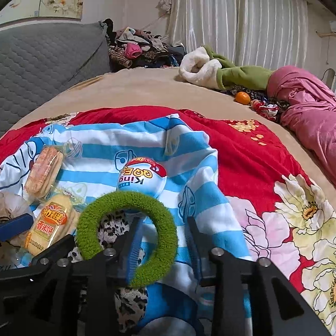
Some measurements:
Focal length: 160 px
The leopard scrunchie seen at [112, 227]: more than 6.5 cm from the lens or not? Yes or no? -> yes
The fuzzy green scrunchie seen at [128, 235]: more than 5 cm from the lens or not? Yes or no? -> yes
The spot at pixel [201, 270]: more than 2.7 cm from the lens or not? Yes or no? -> yes
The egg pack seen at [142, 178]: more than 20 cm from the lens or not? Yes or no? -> no
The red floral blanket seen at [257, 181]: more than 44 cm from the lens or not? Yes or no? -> no
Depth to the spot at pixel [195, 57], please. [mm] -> roughly 699 mm
